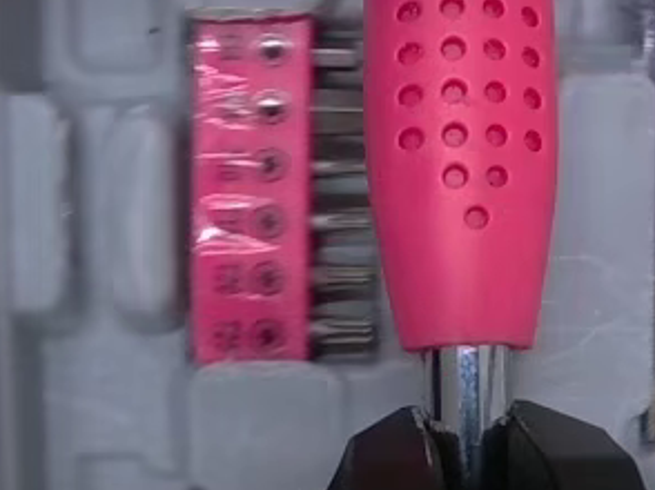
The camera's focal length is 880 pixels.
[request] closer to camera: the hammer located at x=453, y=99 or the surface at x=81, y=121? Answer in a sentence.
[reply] Measured from the camera, the closer of the hammer located at x=453, y=99 and the surface at x=81, y=121 is the hammer located at x=453, y=99.
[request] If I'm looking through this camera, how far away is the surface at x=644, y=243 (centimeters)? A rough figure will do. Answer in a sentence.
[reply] The depth of the surface at x=644, y=243 is 12 cm.
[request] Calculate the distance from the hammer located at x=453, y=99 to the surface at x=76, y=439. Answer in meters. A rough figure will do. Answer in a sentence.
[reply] The Euclidean distance from the hammer located at x=453, y=99 to the surface at x=76, y=439 measures 0.07 m.
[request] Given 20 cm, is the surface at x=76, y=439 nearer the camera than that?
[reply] Yes.
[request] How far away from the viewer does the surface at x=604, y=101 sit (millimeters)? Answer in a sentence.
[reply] The estimated depth of the surface at x=604, y=101 from the camera is 121 mm.
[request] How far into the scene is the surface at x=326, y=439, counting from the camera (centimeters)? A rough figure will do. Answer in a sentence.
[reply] From the lens, the surface at x=326, y=439 is about 12 cm away.
